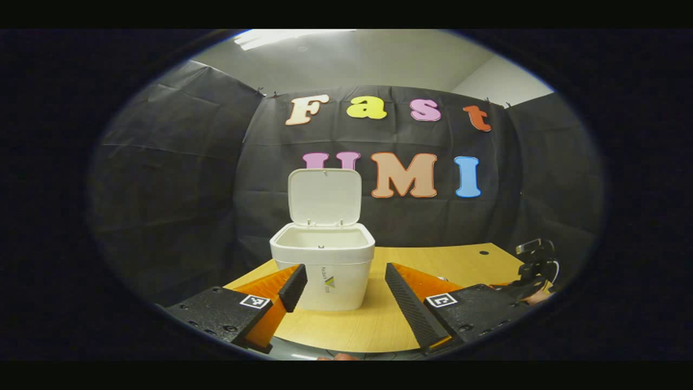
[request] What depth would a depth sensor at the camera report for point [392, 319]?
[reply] Approximately 12.6 inches
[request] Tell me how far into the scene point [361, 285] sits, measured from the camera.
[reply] Approximately 13.1 inches
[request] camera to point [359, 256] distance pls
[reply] Approximately 11.8 inches
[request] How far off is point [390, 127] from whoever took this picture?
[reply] Approximately 31.4 inches
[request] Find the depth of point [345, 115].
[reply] Approximately 32.9 inches
